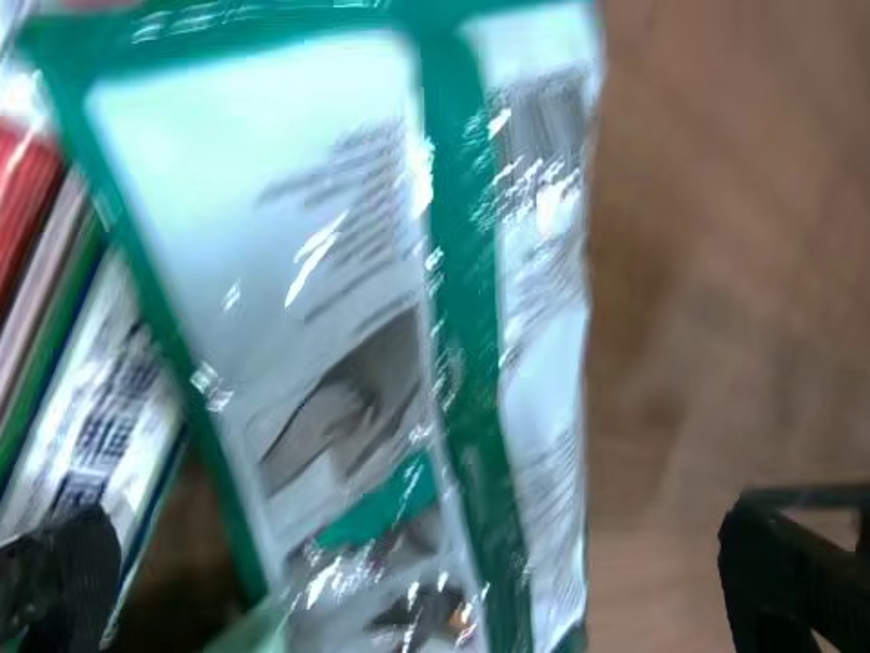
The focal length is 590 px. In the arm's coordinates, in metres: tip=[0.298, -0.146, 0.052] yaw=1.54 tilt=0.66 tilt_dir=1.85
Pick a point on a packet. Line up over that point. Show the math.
Packet: at (348, 309)
Going straight down, the gripper lands at: (252, 397)
Offset right in the picture ≈ 0.013 m
Offset up in the picture ≈ 0.027 m
Picture right, in the arm's axes = (cos(yaw), sin(yaw)) = (cos(1.54), sin(1.54)) = (0.031, 1.000)
Picture up, in the arm's axes = (-sin(yaw), cos(yaw)) = (-1.000, 0.031)
Move = offset right × picture right + offset up × picture up = 0.013 × (0.031, 1.000) + 0.027 × (-1.000, 0.031) = (-0.027, 0.014) m
Target = tip + move = (0.298, -0.146) + (-0.027, 0.014) = (0.271, -0.132) m
Distance to move = √((-0.027)² + 0.014²) = 0.030 m
Lined up to begin with (within 0.02 m)? 0.030 ≥ 0.02, so no
